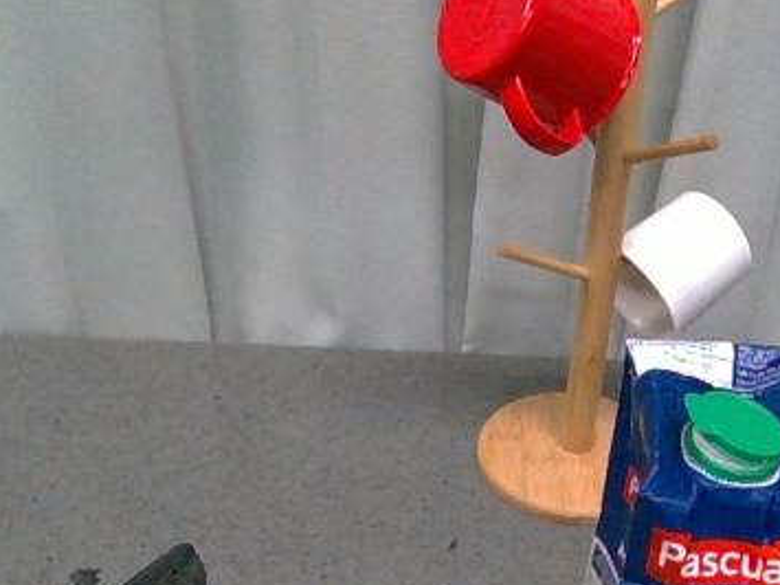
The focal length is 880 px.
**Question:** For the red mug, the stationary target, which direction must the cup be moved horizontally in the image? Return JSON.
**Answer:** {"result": "left"}

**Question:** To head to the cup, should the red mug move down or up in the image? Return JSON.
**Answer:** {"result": "down"}

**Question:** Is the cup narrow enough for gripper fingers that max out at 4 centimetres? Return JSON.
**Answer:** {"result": false}

